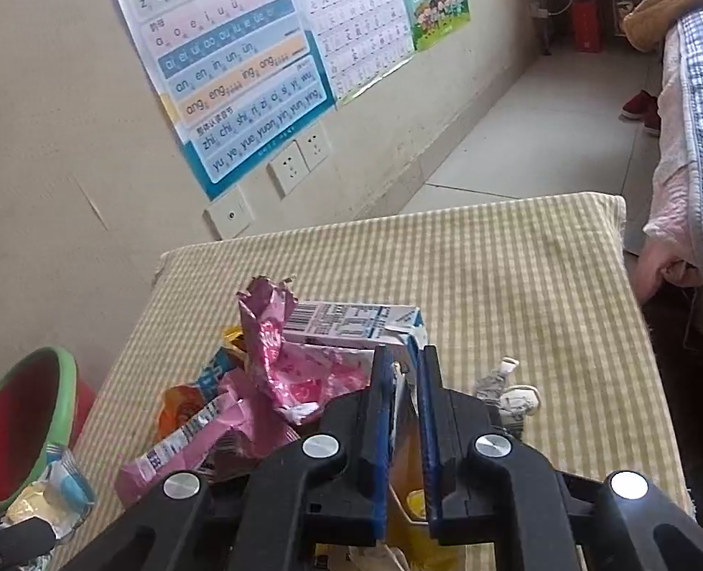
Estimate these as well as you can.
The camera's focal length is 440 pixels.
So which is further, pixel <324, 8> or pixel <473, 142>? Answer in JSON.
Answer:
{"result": "pixel <473, 142>"}
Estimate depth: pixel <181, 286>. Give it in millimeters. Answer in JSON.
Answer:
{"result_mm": 530}
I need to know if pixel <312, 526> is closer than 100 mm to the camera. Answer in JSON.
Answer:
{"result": true}
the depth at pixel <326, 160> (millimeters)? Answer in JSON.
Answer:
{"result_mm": 1017}
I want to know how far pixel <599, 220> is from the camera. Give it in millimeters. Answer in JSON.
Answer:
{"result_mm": 389}
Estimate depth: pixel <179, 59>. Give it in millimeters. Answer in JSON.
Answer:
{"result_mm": 663}
